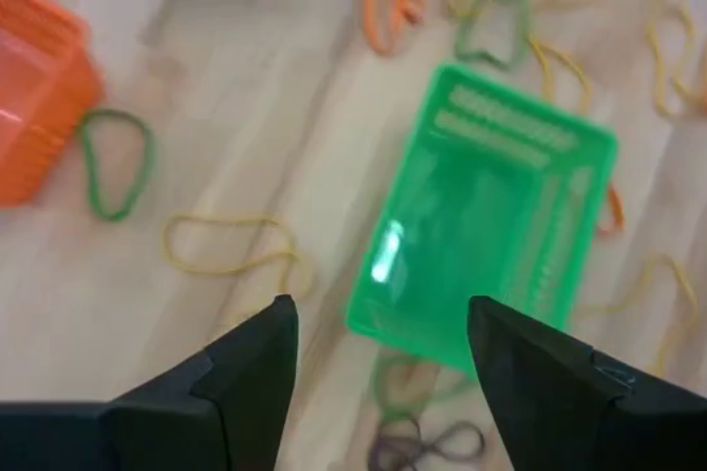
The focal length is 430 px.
Q: Where, left or right, would the green basket at (483, 230) be in a top-bottom flipped copy of the picture?
[A] right
[B] left
A: [A]
Q: Rotate the picture 90 degrees clockwise: which edge, bottom or top, is the green basket at (483, 230) now closer to?
[A] top
[B] bottom
A: [B]
